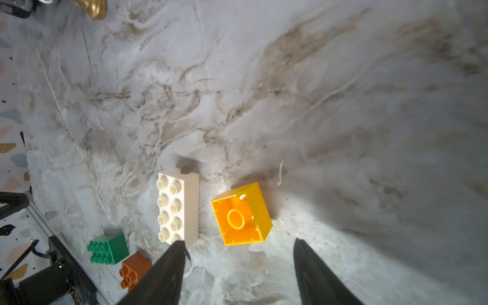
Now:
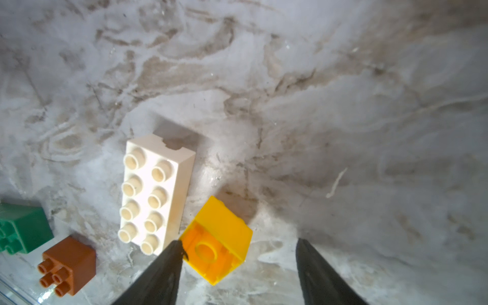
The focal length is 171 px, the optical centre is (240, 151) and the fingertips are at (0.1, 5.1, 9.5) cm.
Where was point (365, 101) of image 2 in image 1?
[277, 112]
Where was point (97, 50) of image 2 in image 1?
[142, 127]
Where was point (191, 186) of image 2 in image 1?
[199, 198]
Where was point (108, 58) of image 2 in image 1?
[147, 129]
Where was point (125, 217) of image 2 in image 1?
[161, 223]
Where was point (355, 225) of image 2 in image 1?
[305, 204]
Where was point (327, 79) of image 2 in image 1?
[251, 106]
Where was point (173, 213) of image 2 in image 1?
[187, 217]
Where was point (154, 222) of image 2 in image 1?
[176, 223]
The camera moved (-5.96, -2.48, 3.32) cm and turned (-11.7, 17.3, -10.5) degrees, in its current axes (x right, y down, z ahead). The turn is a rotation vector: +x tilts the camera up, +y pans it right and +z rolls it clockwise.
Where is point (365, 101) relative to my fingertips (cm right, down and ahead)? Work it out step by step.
In image 1: (277, 112)
Lens distortion: small
With the camera's turn undone = (277, 112) rotated by (11.7, -17.3, 10.5) degrees = (236, 78)
Disparity in x = 236 - 365 = -129 px
Pixels from centre = 236 - 240 = -4 px
Depth = (focal length * move right - pixels from centre * move ahead) / disparity = (171 * (-5.96) - (-4) * 3.32) / (-129) = (-1019.16 - (-13.28)) / (-129) = -1005.88 / (-129) = 7.8 cm
Right of the camera ~ 5.7 cm
Down from the camera ~ -2.1 cm
Offset = (right, down, depth) - fingertips = (5.7, -2.1, 7.8) - (0.1, 5.1, 9.5) = (5.6, -7.2, -1.7) cm
Between the fingers? no
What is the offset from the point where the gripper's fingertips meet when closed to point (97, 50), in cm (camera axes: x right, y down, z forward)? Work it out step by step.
In image 1: (142, 127)
Lens distortion: small
With the camera's turn undone = (142, 127) rotated by (11.7, -17.3, 10.5) degrees = (57, 47)
Disparity in x = 57 - 97 = -40 px
Pixels from centre = 57 - 240 = -183 px
Depth = (focal length * move right - pixels from centre * move ahead) / disparity = (171 * (-5.96) - (-183) * 3.32) / (-40) = (-1019.16 - (-607.56)) / (-40) = -411.6 / (-40) = 10.3 cm
Right of the camera ~ -8.6 cm
Down from the camera ~ -5.7 cm
Offset = (right, down, depth) - fingertips = (-8.6, -5.7, 10.3) - (0.1, 5.1, 9.5) = (-8.7, -10.8, 0.8) cm
Between the fingers? no
